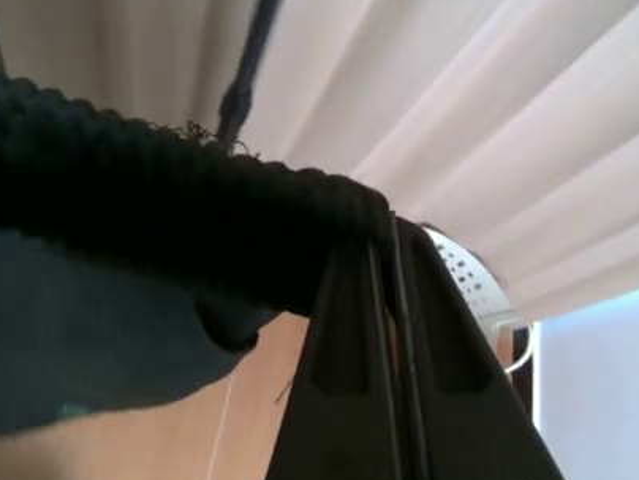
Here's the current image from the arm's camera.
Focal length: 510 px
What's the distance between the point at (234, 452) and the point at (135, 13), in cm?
94.4
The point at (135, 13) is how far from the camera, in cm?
75.3
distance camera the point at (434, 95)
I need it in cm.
82.7
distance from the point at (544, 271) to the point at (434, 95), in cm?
64.6
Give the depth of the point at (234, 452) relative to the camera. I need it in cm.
121.1
